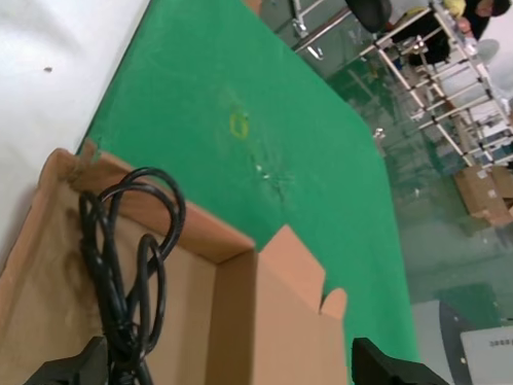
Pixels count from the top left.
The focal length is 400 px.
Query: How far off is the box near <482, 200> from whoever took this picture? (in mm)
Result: 4368
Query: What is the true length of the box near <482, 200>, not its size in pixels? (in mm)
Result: 726
